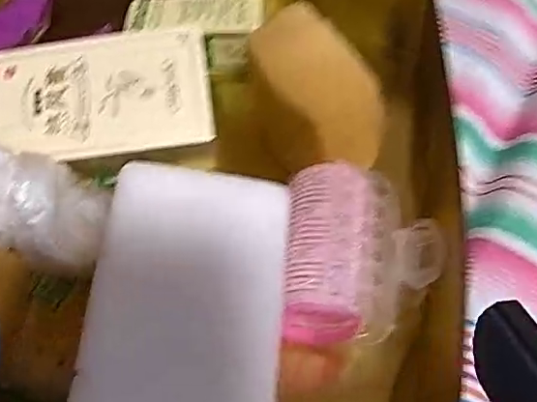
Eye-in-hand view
(1) Does a band rising from the image's bottom edge touch the yellow sponge @ 314,89 before it touches the white foam block @ 180,333?
Solution: no
(2) Between the claim that the yellow sponge @ 314,89 is further left than the white foam block @ 180,333 and the claim that the white foam block @ 180,333 is further left than the yellow sponge @ 314,89, which is mistaken, the second claim or the first claim?
Solution: the first claim
(3) Suppose the robot spins its wrist half a turn around the camera's viewing axis. Would the yellow sponge @ 314,89 then appear left or right of the white foam block @ 180,333?
Solution: left
